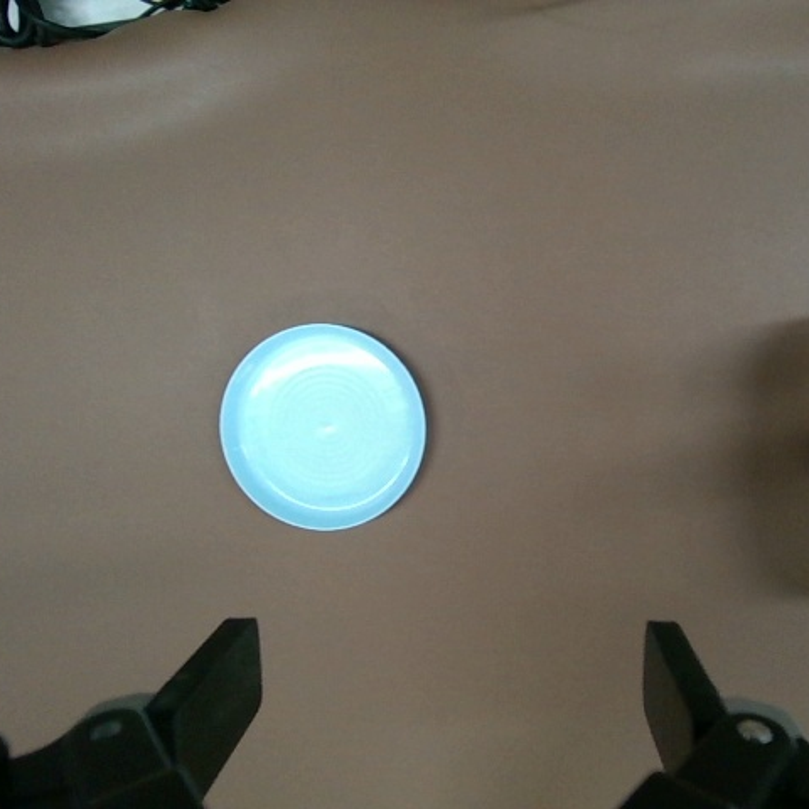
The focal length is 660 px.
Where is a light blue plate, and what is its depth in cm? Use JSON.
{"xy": [324, 422], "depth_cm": 59.6}
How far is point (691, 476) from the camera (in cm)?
59.1
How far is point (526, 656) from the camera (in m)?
0.611
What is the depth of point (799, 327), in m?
0.577
